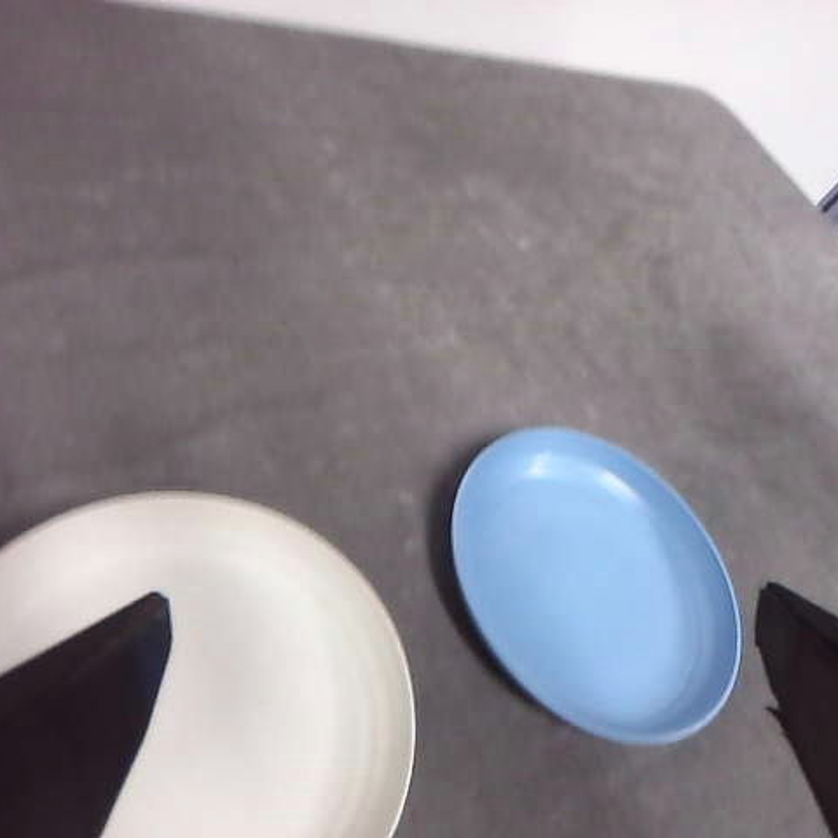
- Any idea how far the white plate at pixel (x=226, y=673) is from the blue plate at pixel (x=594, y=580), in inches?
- 9.0 inches
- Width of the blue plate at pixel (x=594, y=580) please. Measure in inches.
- 8.0 inches
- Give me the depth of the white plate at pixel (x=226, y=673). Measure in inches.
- 14.5 inches
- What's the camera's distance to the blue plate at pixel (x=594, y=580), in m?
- 0.495 metres
